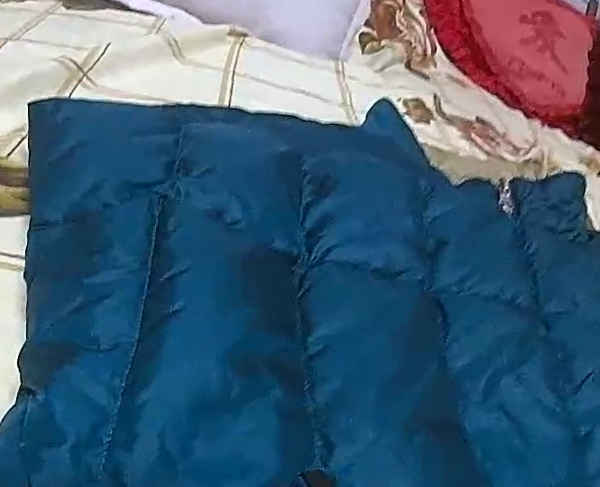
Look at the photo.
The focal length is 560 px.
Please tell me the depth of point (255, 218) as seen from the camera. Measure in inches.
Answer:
approx. 8.2 inches
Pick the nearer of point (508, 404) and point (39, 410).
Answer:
point (39, 410)
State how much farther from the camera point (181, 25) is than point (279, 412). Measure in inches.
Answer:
approx. 14.3 inches
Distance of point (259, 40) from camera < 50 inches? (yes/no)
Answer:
yes
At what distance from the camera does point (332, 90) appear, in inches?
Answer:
approx. 20.2 inches
